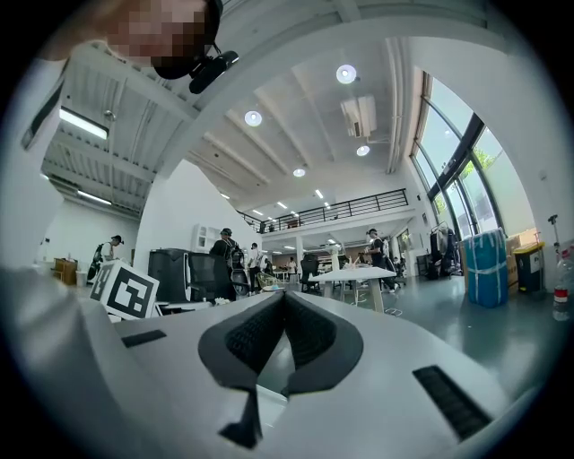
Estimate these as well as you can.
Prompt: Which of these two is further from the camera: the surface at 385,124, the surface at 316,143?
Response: The surface at 316,143 sits farther back.

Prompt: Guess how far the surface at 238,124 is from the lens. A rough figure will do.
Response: It's about 4.1 meters away.

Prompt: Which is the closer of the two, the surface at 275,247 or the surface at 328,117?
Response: The surface at 328,117 is nearer.

